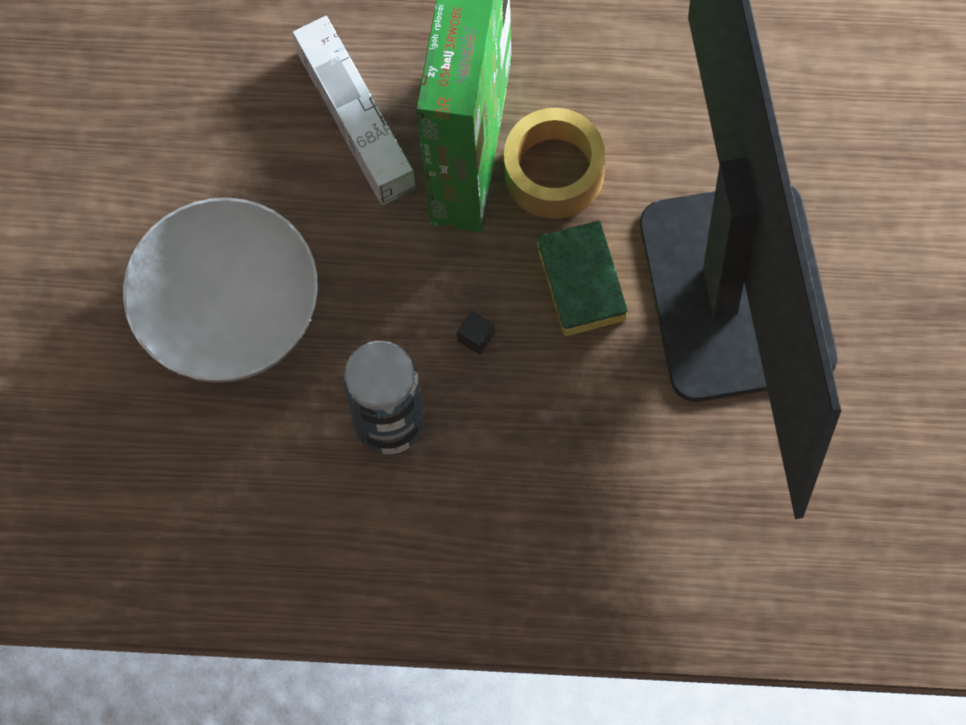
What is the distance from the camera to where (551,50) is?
261.8 centimetres

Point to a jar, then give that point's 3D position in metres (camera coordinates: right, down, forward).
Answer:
(384, 397), at (-0.093, 0.033, 2.335)

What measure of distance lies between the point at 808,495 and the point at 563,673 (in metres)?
0.32

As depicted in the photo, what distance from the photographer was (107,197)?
2576mm

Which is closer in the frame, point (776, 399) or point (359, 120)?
point (776, 399)

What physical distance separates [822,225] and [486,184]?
34.8cm

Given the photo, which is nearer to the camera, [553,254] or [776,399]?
[776,399]

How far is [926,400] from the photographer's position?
248.0cm

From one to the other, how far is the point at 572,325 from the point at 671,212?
0.544ft

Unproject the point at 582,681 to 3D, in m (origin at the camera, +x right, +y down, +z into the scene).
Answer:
(0.122, 0.392, 3.043)

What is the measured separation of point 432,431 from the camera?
248.3cm

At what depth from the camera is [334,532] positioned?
245.1cm

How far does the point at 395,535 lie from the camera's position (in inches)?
96.41

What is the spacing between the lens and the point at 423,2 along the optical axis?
264.0 cm

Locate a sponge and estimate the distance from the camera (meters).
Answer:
[582, 278], 2.503 meters

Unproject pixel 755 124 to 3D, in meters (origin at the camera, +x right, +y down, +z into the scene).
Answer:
(0.242, -0.211, 2.193)

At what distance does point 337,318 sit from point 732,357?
1.324ft

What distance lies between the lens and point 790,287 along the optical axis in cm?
214.5

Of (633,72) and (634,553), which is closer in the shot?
(634,553)
